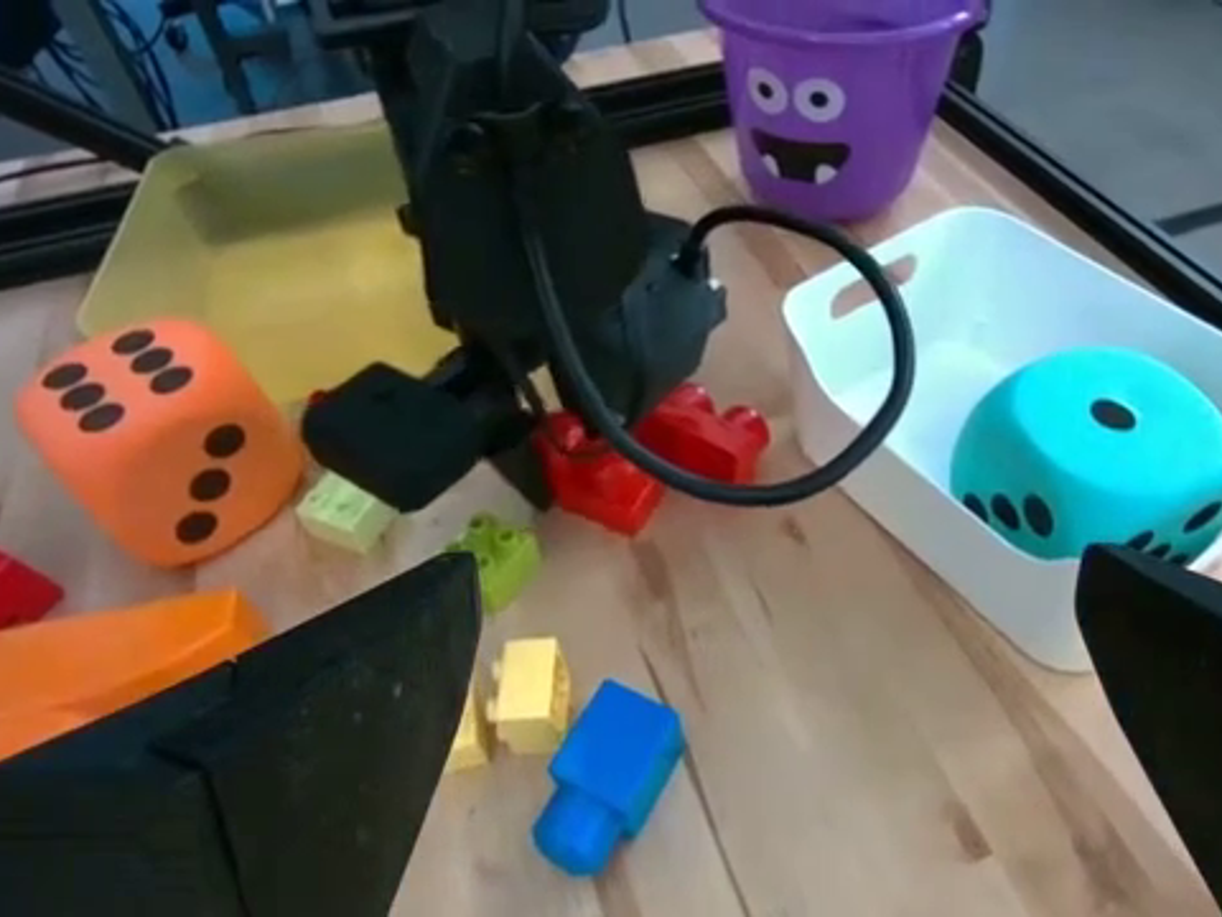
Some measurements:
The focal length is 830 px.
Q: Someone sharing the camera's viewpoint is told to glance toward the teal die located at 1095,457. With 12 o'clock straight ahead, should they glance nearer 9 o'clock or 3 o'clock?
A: 3 o'clock
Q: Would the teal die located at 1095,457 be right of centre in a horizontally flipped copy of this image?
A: No
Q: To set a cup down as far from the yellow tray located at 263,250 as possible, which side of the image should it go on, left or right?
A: Right
